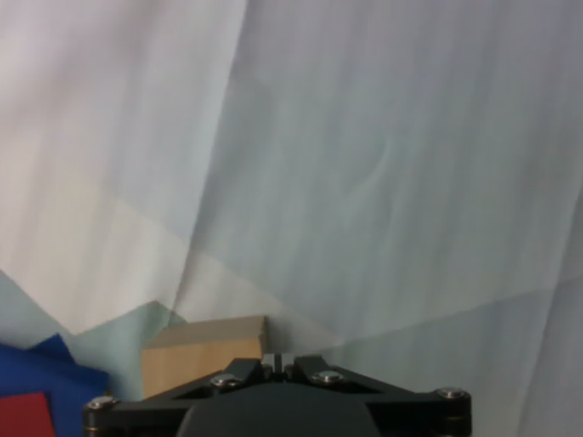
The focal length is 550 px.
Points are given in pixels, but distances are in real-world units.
The spot at pixel (549,179) is how far from the spot at pixel (101,296)?
roughly 10.7 inches
What's the camera's distance to the spot at pixel (418,339)?
roughly 12.8 inches
The spot at pixel (354,234) and the spot at pixel (418,339): distance?
roughly 2.9 inches
How much distance separates the camera from the spot at pixel (309,183)?
roughly 12.7 inches
The spot at pixel (549,179) — depth?
roughly 12.9 inches
